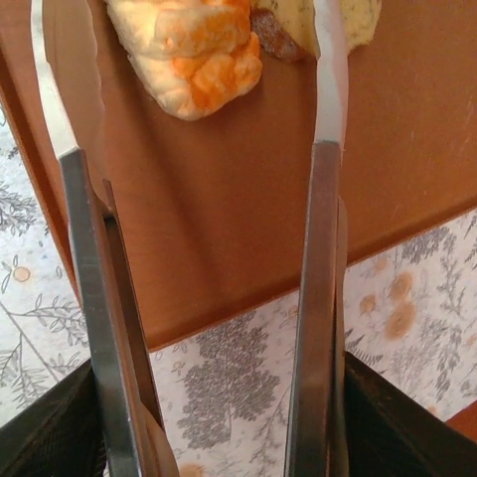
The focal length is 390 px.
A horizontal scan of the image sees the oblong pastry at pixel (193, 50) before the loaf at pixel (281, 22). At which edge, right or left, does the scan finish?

right

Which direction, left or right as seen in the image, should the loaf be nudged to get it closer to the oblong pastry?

left

